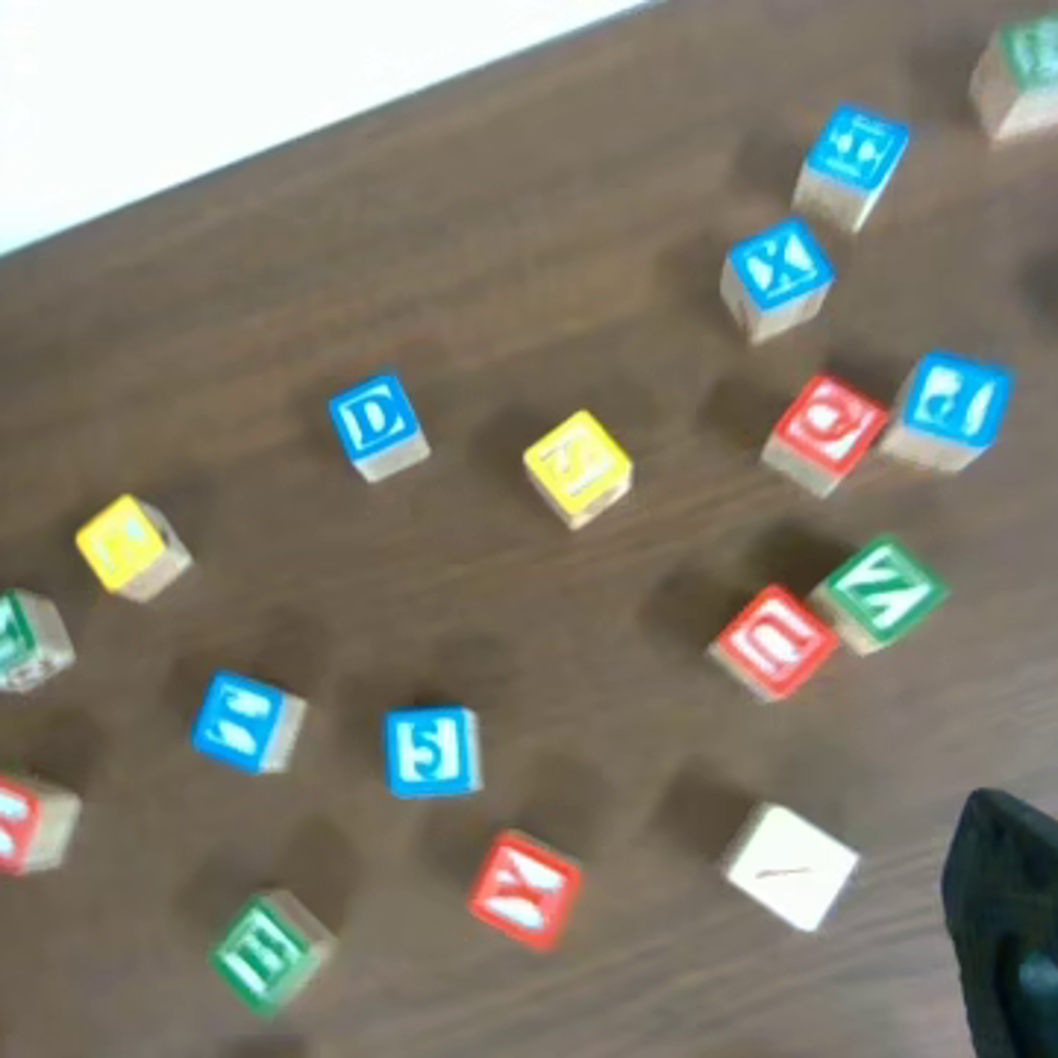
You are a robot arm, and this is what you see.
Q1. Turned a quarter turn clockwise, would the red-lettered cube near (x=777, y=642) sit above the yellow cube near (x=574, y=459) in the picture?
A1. no

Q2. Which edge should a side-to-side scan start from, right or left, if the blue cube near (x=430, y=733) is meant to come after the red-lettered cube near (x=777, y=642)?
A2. right

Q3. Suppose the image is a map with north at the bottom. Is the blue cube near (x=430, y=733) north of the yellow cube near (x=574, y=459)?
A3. yes

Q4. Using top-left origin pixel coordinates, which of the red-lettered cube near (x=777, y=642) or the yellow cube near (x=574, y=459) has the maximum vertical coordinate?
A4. the red-lettered cube

